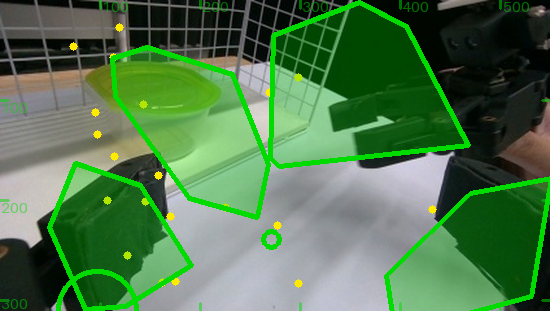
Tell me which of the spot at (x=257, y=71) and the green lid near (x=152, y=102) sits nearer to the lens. green lid near (x=152, y=102)
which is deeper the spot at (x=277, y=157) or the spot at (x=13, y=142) spot at (x=277, y=157)
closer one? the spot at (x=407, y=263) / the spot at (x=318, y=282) spot at (x=318, y=282)
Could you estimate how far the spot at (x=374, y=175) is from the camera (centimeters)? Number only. 36.1
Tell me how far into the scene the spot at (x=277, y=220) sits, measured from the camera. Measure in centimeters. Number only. 25.7
